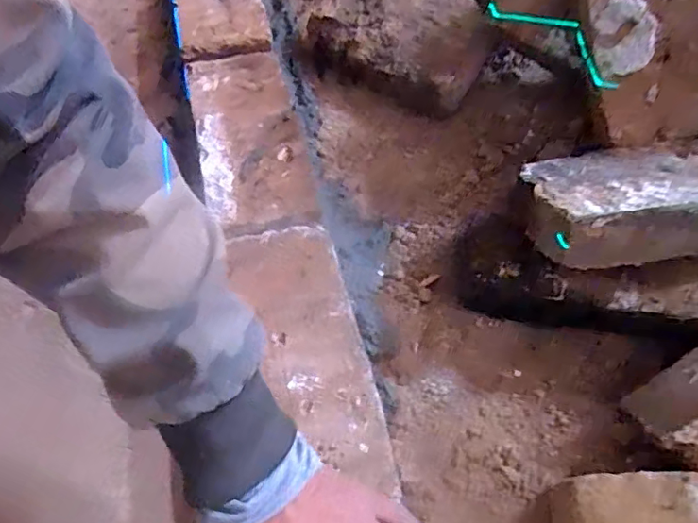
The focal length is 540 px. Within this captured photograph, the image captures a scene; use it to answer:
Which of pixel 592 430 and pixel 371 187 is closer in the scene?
pixel 592 430

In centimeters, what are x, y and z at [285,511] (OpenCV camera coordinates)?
(-3.7, 14.2, 30.1)

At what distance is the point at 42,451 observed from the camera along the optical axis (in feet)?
1.498

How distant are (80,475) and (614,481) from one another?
442 millimetres

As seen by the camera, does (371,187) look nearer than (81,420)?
No

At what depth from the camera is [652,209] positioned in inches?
18.49

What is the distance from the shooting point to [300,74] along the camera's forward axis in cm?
72.1

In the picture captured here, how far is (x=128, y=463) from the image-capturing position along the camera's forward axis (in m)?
0.455

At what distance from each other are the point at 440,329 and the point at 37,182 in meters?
0.423

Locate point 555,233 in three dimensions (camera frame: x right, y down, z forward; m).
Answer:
(0.174, -0.023, 0.490)

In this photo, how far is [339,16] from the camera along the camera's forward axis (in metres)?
0.686

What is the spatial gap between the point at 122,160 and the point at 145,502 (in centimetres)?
32.4

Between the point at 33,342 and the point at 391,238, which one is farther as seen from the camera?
the point at 391,238

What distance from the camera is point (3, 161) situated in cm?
22.0

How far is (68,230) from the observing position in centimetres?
24.4

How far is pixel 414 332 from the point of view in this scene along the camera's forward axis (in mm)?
565

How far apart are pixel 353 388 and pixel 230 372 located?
0.163m

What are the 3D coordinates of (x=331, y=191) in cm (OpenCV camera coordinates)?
(-2.4, -8.4, 65.2)

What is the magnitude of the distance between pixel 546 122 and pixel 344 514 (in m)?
0.521

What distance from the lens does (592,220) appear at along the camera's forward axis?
45.9 centimetres

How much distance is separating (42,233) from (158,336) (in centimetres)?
7.5

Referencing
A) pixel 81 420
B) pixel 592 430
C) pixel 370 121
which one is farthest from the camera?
pixel 370 121

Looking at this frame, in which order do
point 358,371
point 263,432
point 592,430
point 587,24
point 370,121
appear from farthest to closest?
point 370,121 → point 587,24 → point 592,430 → point 358,371 → point 263,432
